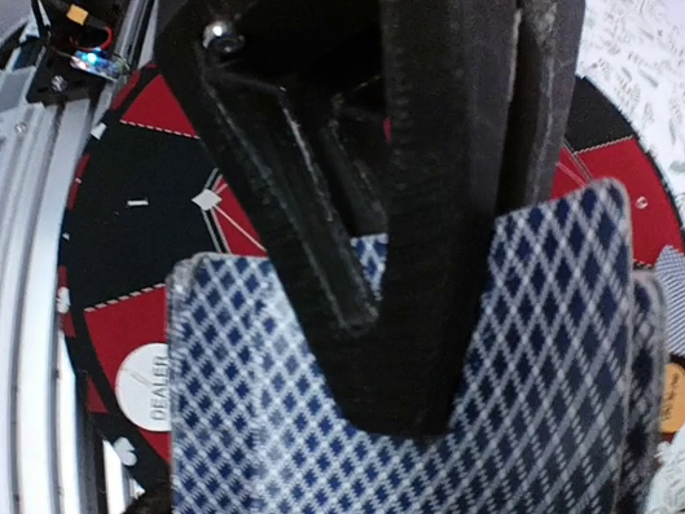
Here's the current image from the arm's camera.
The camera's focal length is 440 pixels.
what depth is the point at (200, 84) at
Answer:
It's 0.065 m away.
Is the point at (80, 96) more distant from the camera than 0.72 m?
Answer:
No
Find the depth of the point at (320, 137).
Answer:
I'd estimate 0.078 m.
